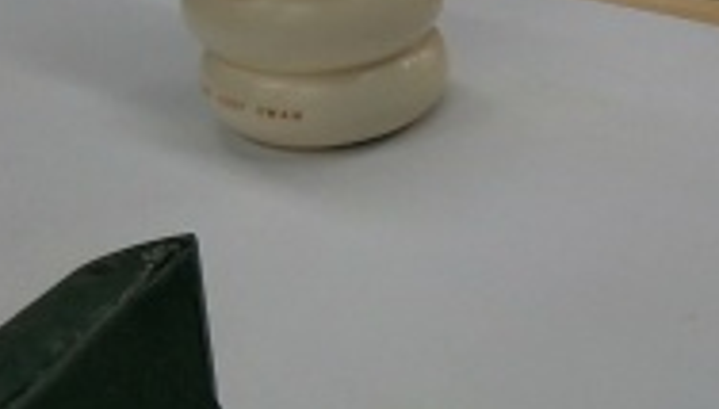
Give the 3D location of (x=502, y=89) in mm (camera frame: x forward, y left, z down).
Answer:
(373, -66, -52)

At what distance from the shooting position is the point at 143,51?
0.441 meters

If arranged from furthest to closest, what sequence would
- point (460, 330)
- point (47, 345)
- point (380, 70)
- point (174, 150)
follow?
point (174, 150) → point (380, 70) → point (460, 330) → point (47, 345)

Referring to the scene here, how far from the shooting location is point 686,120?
13.10 inches

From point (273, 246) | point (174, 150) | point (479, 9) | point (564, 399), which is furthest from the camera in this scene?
point (479, 9)

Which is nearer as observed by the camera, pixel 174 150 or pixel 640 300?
pixel 640 300

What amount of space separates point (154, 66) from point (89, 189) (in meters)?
0.110

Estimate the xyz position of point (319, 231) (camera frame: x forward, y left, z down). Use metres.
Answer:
(0.293, 0.012, 0.009)

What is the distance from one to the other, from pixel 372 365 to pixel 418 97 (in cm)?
13.5

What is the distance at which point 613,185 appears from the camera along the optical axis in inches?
11.73

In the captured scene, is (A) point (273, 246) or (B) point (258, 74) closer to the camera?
(A) point (273, 246)

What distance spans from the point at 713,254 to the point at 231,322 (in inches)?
6.05

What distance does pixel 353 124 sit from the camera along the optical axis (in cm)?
32.7

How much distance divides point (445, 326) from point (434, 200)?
6.8 cm

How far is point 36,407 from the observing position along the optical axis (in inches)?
2.70

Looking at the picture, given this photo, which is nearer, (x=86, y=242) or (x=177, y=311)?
(x=177, y=311)

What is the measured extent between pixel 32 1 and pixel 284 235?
0.298 meters

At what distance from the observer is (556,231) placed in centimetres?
27.8

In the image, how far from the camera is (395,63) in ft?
1.071

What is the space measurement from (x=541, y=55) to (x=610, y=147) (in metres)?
0.096

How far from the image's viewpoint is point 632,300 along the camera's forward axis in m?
0.244

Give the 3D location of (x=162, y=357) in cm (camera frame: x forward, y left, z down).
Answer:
(8.5, 1.9, 1.5)

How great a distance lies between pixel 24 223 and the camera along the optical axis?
316 mm
